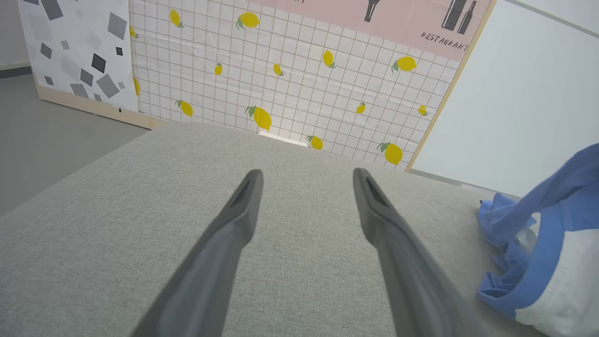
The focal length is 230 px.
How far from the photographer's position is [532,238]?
25.9 cm

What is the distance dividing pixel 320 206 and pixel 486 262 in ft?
0.743

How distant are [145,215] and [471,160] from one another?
135.3 centimetres

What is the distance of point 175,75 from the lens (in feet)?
3.041

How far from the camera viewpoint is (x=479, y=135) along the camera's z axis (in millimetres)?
1058

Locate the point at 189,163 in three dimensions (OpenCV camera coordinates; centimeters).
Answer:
(-16.1, 0.6, 33.5)

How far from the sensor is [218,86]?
93.0 centimetres

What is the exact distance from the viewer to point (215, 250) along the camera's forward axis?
0.220 ft

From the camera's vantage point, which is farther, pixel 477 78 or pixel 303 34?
pixel 477 78

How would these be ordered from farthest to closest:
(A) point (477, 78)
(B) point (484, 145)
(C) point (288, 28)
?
(B) point (484, 145)
(A) point (477, 78)
(C) point (288, 28)

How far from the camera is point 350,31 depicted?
2.594 feet

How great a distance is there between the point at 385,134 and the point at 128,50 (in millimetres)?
1097

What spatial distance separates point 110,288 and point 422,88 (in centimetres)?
98.8

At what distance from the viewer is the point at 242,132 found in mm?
469

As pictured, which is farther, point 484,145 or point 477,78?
point 484,145

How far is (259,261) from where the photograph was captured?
0.726ft

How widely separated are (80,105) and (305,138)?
3.525 ft

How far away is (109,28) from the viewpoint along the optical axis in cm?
85.7

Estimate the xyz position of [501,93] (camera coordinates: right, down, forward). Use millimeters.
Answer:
(884, -285, 961)

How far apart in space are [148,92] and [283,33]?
0.637m

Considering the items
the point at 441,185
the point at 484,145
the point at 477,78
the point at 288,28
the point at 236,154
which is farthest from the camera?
the point at 484,145

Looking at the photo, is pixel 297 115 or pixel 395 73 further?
pixel 297 115

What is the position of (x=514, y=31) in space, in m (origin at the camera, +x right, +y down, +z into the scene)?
(0.850, -0.502, 0.851)
